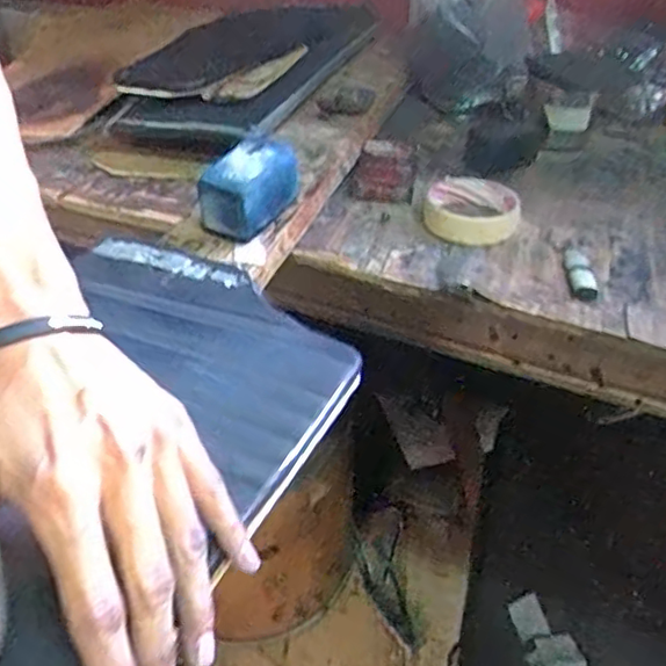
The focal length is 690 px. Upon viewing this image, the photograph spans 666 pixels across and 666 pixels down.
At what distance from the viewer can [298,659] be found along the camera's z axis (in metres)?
1.147

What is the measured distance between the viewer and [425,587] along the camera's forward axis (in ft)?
4.105

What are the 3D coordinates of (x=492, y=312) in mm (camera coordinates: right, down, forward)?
(125, -16, 543)

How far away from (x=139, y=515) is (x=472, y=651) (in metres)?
1.063

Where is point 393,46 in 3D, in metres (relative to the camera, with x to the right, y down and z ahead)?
(0.078, -0.367, 0.877)

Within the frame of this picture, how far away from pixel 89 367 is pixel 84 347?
12 millimetres

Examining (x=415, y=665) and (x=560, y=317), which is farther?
(x=415, y=665)

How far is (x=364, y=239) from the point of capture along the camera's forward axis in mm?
605

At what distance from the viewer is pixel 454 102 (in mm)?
837

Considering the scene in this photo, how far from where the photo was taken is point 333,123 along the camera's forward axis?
719 millimetres

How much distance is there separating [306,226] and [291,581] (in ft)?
2.173

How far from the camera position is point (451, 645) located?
118.1 cm

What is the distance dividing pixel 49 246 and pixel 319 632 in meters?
1.040

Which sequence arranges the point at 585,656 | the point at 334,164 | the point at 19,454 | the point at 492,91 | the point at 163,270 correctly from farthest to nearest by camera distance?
the point at 585,656, the point at 492,91, the point at 334,164, the point at 163,270, the point at 19,454

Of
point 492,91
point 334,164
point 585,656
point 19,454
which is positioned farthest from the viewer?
point 585,656

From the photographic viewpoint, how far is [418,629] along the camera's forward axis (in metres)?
1.194

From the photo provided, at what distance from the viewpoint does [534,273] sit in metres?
0.566

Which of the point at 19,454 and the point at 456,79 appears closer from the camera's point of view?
the point at 19,454

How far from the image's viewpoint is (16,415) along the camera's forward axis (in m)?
0.257

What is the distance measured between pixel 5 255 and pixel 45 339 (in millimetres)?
42

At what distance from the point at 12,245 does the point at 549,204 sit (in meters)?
0.516

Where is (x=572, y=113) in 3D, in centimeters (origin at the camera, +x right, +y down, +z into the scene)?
(25.7, -23.6, 74.0)

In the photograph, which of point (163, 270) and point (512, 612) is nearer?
point (163, 270)
